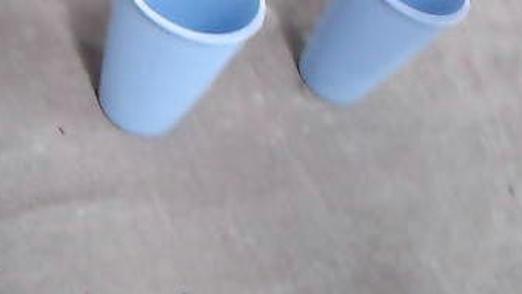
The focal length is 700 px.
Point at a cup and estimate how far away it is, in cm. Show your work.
Location: (190, 3)
Edge pixels: (110, 22), (242, 45)
Apparent span = sqrt((242 - 110)^2 + (45 - 22)^2) = 134 px
Actual span: about 7.6 cm
Depth = focal length * actual span / apparent span = 700 * 7.6 / 134 = 39.7 cm
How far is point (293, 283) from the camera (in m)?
0.426
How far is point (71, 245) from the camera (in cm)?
38.9
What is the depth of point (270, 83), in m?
0.513
